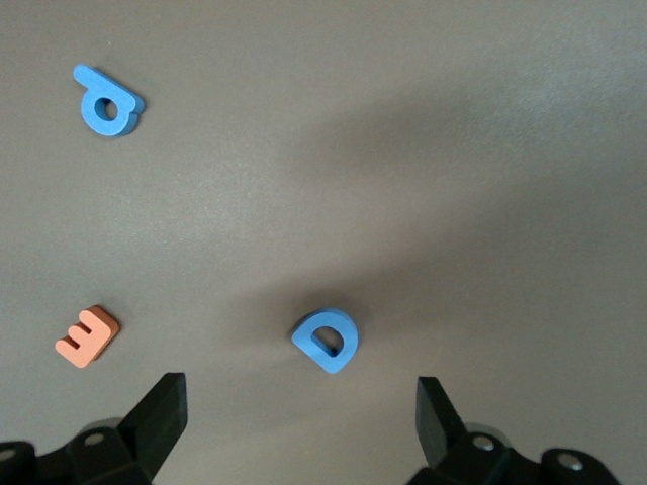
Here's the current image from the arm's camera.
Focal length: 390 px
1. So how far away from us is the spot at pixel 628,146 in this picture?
~19 centimeters
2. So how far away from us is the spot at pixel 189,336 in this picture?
~22 centimeters
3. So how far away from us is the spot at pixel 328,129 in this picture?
~19 centimeters
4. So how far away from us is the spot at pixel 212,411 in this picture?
~22 centimeters
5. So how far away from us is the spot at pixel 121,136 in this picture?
~20 centimeters
